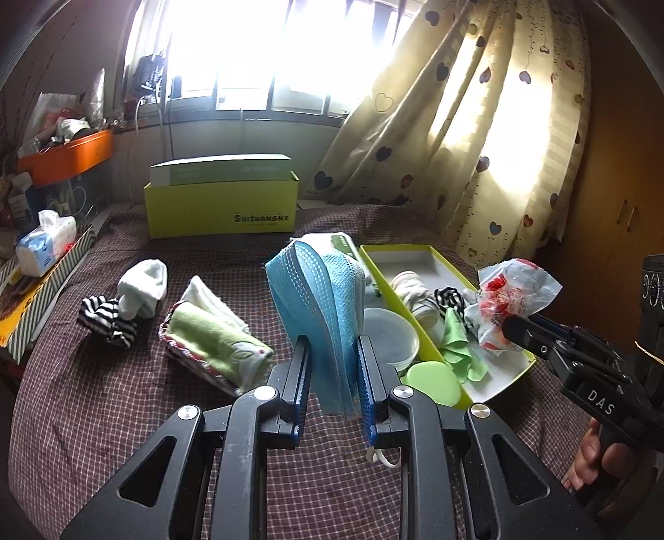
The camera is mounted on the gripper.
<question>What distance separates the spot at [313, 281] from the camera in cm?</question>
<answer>11 centimetres</answer>
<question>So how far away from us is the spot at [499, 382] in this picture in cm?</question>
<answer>26 centimetres</answer>
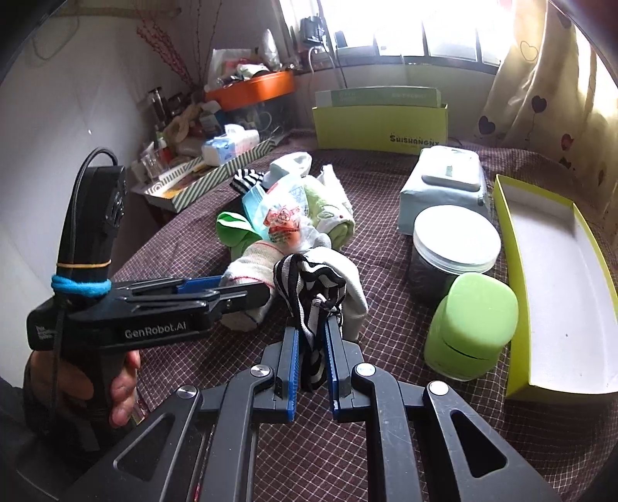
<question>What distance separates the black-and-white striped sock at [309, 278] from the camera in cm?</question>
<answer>12 centimetres</answer>
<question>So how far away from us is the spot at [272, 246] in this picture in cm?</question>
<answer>22 centimetres</answer>
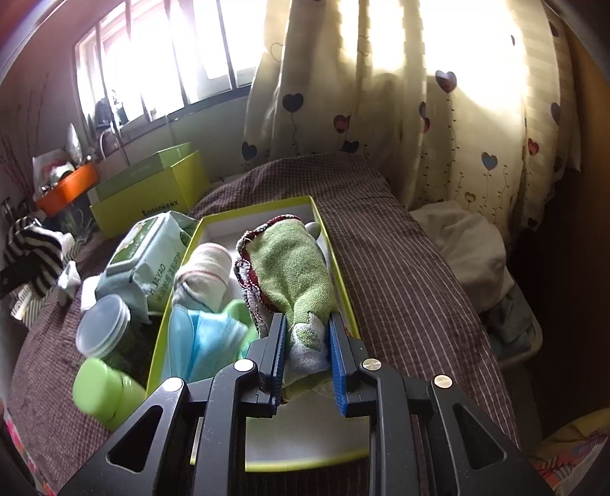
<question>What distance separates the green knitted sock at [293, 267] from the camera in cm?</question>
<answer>14 centimetres</answer>
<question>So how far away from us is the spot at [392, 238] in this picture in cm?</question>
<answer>26 centimetres</answer>
